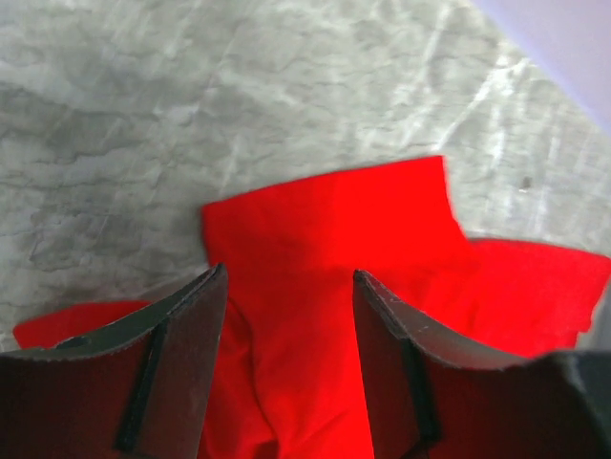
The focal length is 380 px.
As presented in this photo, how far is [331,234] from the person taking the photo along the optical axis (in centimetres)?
19.8

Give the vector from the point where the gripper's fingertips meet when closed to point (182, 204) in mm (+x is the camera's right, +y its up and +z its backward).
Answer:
(-44, 29, -4)

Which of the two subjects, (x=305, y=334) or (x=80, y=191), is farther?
(x=305, y=334)

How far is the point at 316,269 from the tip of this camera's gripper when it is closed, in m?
0.048

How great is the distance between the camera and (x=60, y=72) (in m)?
0.121

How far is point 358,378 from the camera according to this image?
21.1 cm

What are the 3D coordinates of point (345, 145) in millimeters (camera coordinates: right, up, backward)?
(22, 45, -197)

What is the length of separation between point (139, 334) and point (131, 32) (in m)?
0.108

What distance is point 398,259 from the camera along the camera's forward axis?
0.752ft

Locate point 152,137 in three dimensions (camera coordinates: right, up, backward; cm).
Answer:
(-5.8, 3.6, -14.1)

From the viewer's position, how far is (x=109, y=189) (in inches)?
5.35

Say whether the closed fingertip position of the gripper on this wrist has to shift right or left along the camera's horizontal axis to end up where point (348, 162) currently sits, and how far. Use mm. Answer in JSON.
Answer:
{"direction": "right", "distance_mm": 30}

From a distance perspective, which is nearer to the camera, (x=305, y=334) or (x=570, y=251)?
(x=305, y=334)

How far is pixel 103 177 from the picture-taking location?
0.439 ft

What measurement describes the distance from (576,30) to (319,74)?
0.669 feet

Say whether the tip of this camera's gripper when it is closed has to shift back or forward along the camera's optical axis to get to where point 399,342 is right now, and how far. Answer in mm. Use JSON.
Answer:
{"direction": "back", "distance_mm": 71}

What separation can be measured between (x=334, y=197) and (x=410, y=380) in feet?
0.444

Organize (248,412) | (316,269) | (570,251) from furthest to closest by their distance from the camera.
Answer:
(570,251) → (316,269) → (248,412)

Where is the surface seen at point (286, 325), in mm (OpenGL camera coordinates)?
(-9, -47, -186)

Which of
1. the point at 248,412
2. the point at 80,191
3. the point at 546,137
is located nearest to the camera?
the point at 80,191

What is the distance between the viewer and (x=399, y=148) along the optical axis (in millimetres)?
222

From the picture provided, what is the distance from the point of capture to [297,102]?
0.573ft

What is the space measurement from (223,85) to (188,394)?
11.6 centimetres

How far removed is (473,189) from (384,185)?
3.96 inches

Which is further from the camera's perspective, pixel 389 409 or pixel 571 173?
pixel 571 173

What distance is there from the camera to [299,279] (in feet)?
0.623

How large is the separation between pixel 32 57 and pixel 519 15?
0.925 ft
